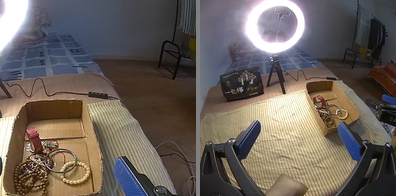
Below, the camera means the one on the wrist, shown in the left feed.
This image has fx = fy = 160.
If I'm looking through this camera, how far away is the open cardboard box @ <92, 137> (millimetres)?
The depth is 339 millimetres.
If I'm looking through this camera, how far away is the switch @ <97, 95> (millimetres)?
The depth is 566 millimetres.
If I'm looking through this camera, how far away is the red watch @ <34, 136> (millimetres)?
The depth is 303 millimetres.
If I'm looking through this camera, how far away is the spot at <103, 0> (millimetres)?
The depth is 1522 millimetres.
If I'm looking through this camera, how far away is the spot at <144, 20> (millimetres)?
The depth is 1777 millimetres.
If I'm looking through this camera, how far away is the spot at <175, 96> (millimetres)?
The depth is 1366 millimetres.
